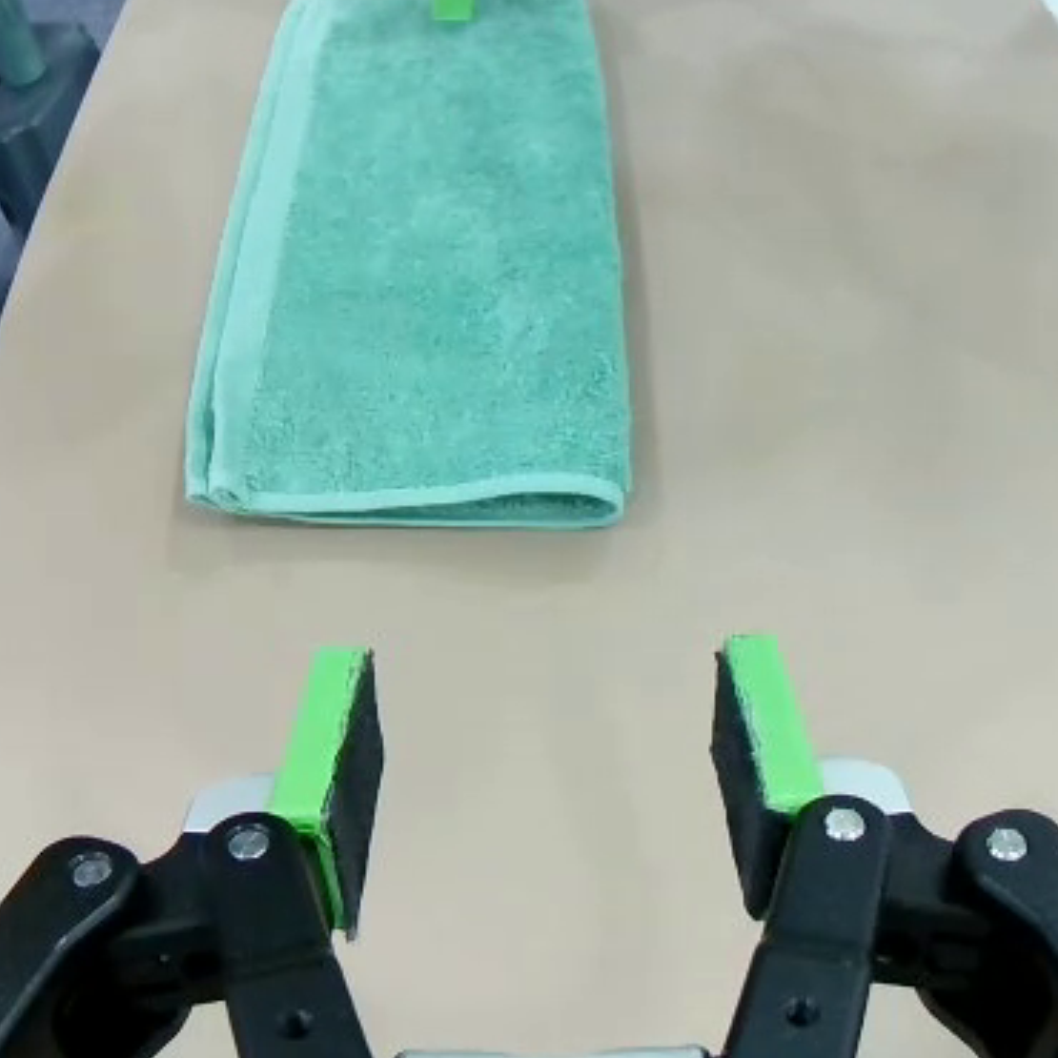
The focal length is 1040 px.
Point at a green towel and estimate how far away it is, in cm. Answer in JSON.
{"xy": [413, 344], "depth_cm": 41.7}
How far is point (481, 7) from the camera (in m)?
0.546
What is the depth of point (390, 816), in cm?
32.1
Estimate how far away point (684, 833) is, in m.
0.322
